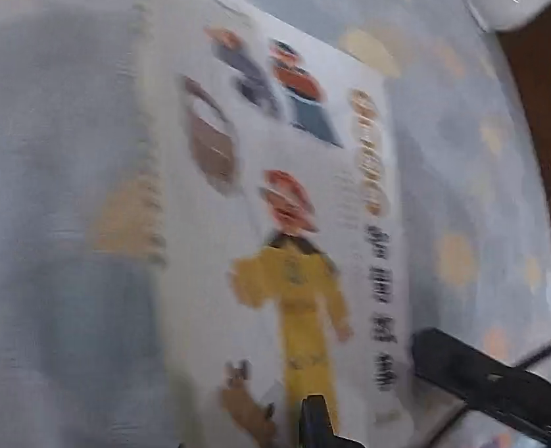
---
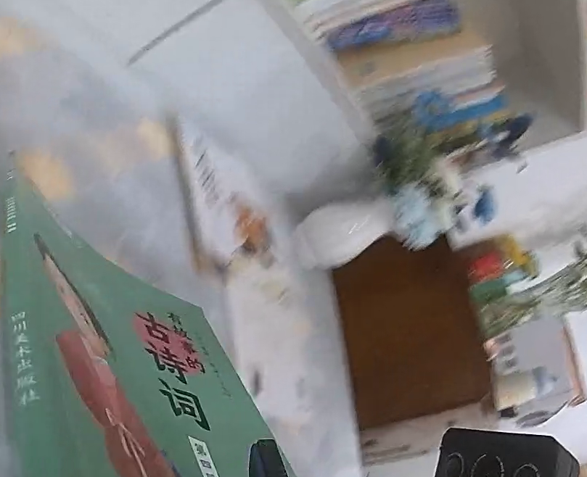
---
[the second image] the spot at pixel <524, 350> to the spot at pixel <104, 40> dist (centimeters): 125
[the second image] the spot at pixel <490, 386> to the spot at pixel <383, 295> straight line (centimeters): 24
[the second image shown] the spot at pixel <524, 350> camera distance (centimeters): 116
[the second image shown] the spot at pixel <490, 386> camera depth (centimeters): 62
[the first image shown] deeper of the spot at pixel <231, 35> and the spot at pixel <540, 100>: spot at pixel <540, 100>
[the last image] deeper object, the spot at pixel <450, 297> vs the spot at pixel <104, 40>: spot at pixel <450, 297>
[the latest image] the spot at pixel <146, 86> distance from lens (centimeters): 48
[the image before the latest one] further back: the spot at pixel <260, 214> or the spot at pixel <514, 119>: spot at pixel <514, 119>
